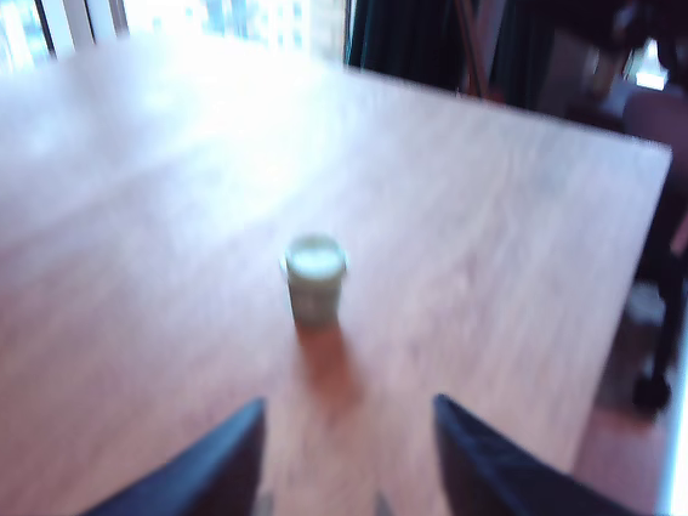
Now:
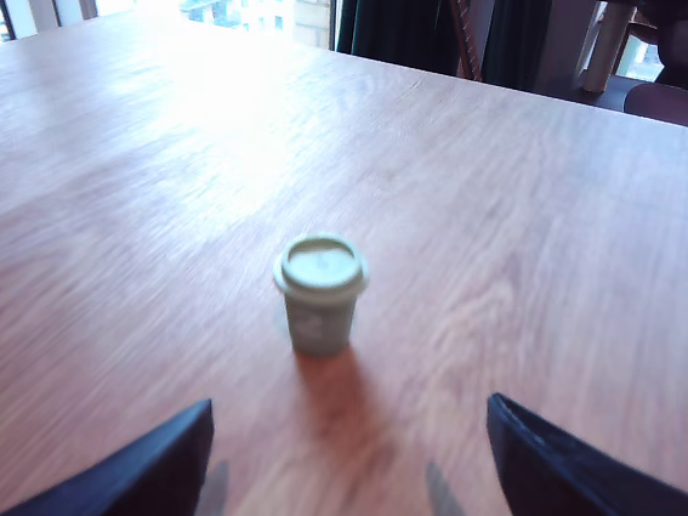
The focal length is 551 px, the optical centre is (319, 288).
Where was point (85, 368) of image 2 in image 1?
[140, 332]
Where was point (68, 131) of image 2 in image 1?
[113, 141]
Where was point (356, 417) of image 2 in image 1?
[338, 371]
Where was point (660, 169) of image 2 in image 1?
[610, 182]
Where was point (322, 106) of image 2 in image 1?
[327, 120]
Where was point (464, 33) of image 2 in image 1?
[470, 37]
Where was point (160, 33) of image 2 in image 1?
[187, 46]
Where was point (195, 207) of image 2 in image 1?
[220, 208]
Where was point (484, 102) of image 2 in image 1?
[468, 118]
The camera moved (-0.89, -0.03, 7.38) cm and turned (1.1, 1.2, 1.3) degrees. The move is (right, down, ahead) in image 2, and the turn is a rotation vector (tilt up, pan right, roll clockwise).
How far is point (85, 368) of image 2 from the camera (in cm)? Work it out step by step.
Same point in image 1: (140, 332)
Lens distortion: small
With the camera's turn undone = (140, 332) rotated by (-1.1, -1.2, -1.3) degrees = (128, 347)
Disparity in x = 128 - 85 = 43 px
Pixels from centre = 128 - 319 = -191 px
Depth = (focal length * move right - pixels from centre * move ahead) / disparity = (551 * (-0.89) - (-191) * 7.38) / 43 = (-490.39 - (-1409.58)) / 43 = 919.19 / 43 = 21.4 cm
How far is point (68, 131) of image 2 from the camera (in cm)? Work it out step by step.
Same point in image 1: (113, 141)
Lens distortion: small
With the camera's turn undone = (113, 141) rotated by (-1.1, -1.2, -1.3) degrees = (98, 156)
Disparity in x = 98 - 68 = 30 px
Pixels from centre = 98 - 319 = -221 px
Depth = (focal length * move right - pixels from centre * move ahead) / disparity = (551 * (-0.89) - (-221) * 7.38) / 30 = (-490.39 - (-1630.98)) / 30 = 1140.59 / 30 = 38.0 cm
